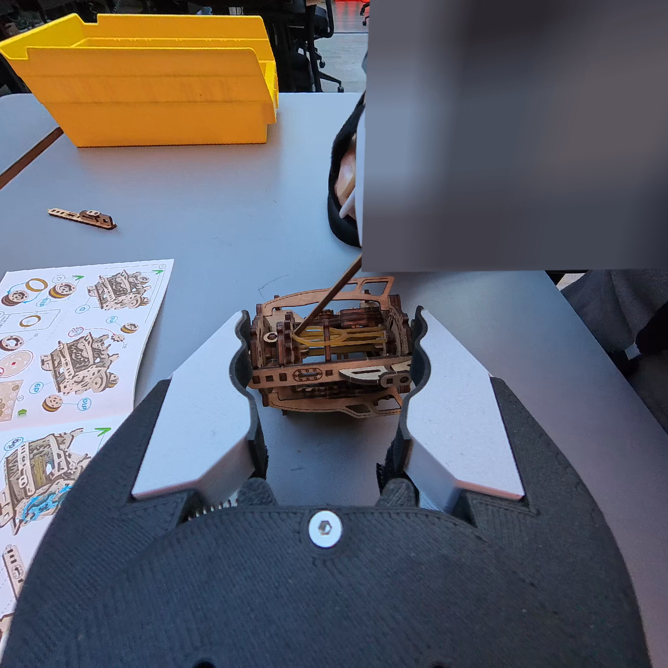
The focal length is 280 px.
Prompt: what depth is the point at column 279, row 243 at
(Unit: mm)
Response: 284 millimetres

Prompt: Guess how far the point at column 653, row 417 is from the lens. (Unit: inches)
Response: 7.3 inches

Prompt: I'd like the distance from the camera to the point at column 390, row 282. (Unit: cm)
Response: 16.0 centimetres

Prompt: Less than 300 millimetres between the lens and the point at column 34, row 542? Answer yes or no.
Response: Yes

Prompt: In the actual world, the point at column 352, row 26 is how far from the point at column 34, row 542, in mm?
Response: 6137 millimetres

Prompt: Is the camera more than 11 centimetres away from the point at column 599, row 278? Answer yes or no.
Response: Yes

